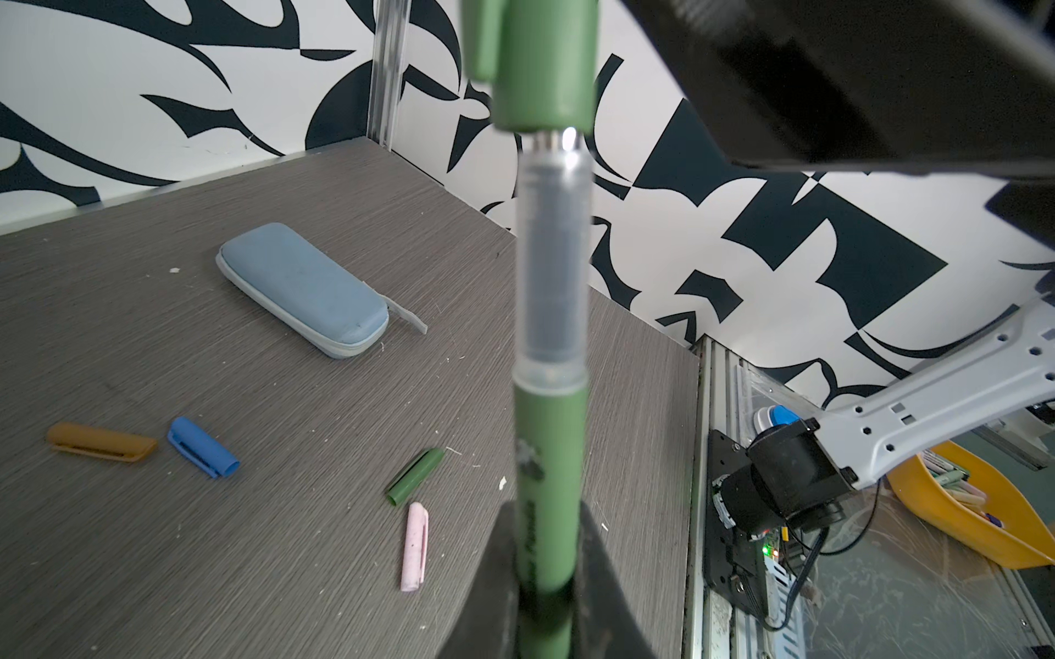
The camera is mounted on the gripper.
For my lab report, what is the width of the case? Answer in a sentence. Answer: The estimated width of the case is 80 millimeters.
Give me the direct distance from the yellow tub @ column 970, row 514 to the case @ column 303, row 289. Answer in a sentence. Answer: From the yellow tub to the case it is 947 millimeters.
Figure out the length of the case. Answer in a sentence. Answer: The length of the case is about 178 millimeters.
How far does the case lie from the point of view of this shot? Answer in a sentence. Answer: The estimated depth of the case from the camera is 370 millimeters.
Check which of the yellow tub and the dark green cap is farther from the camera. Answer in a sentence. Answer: Looking at the yellow tub and the dark green cap, the one further back is the yellow tub.
